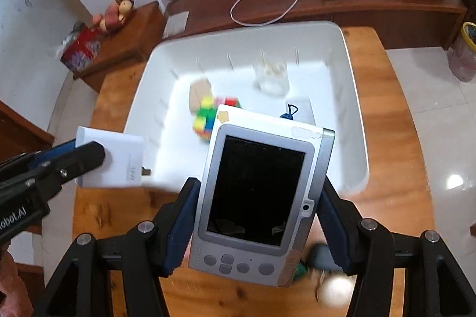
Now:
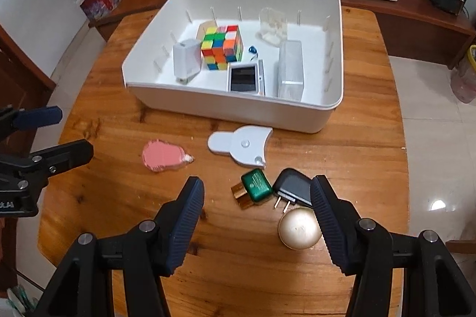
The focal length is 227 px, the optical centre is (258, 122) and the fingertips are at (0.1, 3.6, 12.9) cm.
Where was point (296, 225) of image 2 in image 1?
[333, 292]
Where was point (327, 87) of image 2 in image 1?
[344, 139]
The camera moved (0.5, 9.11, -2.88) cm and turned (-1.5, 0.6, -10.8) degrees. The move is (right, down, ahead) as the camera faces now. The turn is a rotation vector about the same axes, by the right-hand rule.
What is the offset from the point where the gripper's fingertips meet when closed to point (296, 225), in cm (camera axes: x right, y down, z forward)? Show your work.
Same point in image 1: (333, 292)
Lens distortion: too large to triangulate
Depth ≈ 23.8 cm
Right of the camera ≈ 4.4 cm
Down from the camera ≈ 11.9 cm
From the fingertips = (right, down, depth) - fingertips = (4.4, 11.9, 23.8) - (0.1, 3.6, 12.9) = (4.3, 8.3, 10.9) cm
Between the fingers? no
